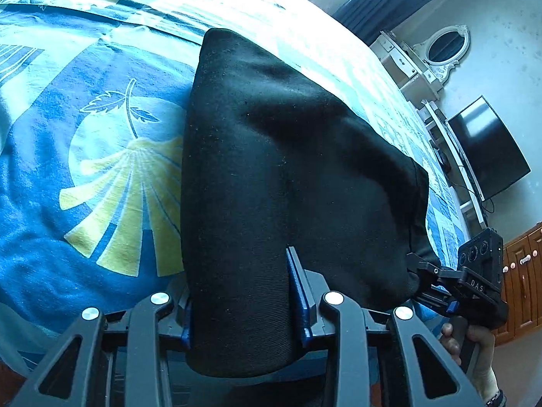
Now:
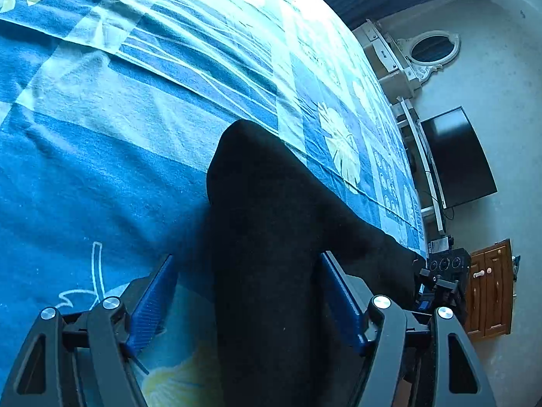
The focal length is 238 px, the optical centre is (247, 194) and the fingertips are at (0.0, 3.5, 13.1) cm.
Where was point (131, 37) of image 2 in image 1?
[160, 22]
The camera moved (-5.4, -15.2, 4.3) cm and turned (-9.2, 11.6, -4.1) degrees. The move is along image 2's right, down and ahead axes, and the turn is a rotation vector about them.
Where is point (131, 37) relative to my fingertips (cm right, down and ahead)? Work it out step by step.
In image 1: (160, 22)
Lens distortion: too large to triangulate
Estimated depth ≈ 12.5 cm
Right of the camera ≈ -8.1 cm
Down from the camera ≈ -11.0 cm
From the fingertips = (right, down, depth) − fingertips = (-8.1, -11.0, 12.5) − (0.0, 3.5, 13.1) = (-8.1, -14.5, -0.6) cm
Between the fingers? no
